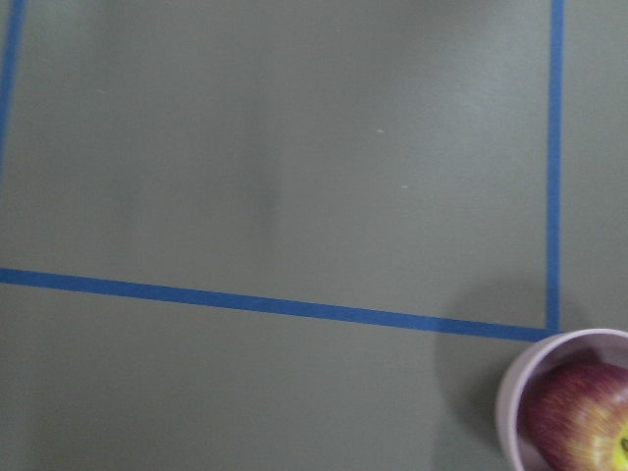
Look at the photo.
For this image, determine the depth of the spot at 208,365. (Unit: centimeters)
around 32.9cm
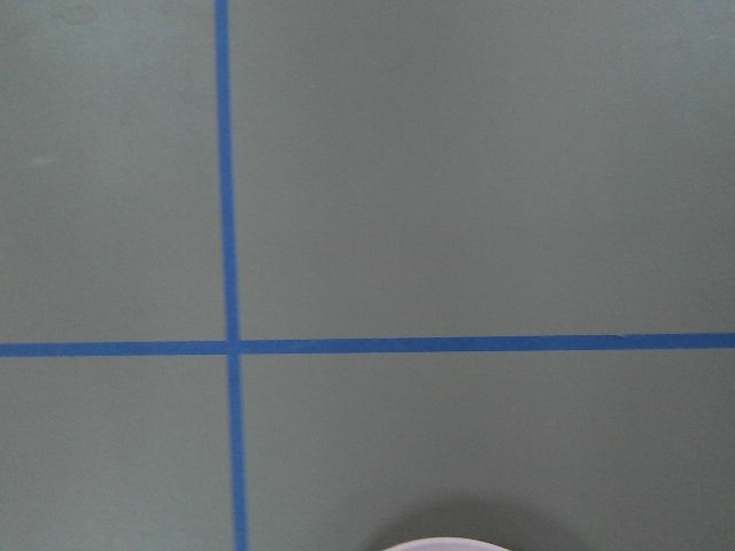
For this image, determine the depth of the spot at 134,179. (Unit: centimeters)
around 39.5cm
